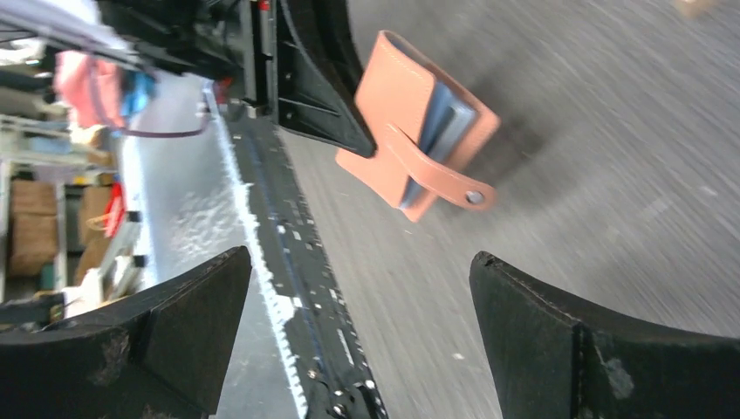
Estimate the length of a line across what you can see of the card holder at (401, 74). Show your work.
Actual span ≈ 11.1 cm
Edge pixels: (357, 90), (494, 199)
Apparent span = √((494 - 357)² + (199 - 90)²) = 175 px
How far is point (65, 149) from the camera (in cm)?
369.2
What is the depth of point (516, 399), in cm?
10.5
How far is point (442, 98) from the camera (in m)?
0.21
